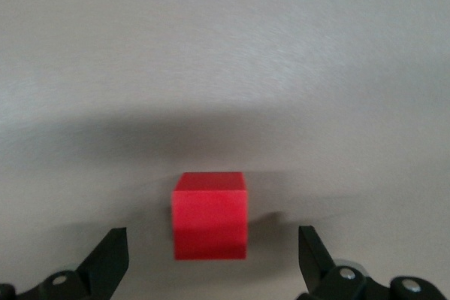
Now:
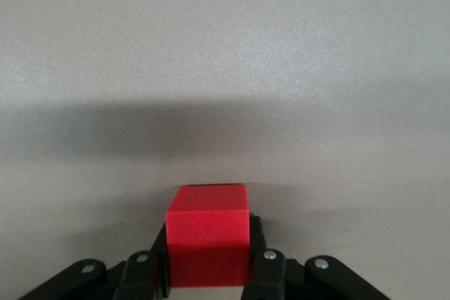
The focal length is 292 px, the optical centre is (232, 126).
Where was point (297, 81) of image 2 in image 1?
[291, 65]
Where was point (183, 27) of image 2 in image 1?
[178, 22]
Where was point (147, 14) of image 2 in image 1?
[143, 13]
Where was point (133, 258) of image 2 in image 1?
on the gripper
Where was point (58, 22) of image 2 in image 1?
[60, 28]
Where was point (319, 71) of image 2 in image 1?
[311, 54]
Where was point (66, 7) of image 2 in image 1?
[67, 13]
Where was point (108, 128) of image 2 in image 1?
[114, 125]
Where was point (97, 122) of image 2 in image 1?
[102, 120]
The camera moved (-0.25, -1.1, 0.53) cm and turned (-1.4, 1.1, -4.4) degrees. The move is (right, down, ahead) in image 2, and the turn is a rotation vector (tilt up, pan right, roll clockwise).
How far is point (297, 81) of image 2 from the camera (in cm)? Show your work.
Match in image 1: (291, 65)
Lens distortion: small
Without the rotation = (291, 65) rotated by (1.4, -1.1, 4.4) degrees = (290, 62)
Shift in y = 62 − 81 = -19 px
Pixels from centre = 62 − 126 = -64 px
Depth = (focal length × move down − pixels from centre × move ahead) / shift = (292 × (-1.1) − (-64) × 0.53) / (-19) = (-321.2 − (-33.92)) / (-19) = -287.28 / (-19) = 15.1 cm
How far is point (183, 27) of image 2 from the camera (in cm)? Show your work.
Match in image 1: (178, 22)
Lens distortion: small
Without the rotation = (178, 22) rotated by (1.4, -1.1, 4.4) degrees = (180, 9)
Shift in y = 9 − 27 = -18 px
Pixels from centre = 9 − 126 = -117 px
Depth = (focal length × move down − pixels from centre × move ahead) / shift = (292 × (-1.1) − (-117) × 0.53) / (-18) = (-321.2 − (-62.01)) / (-18) = -259.19 / (-18) = 14.4 cm
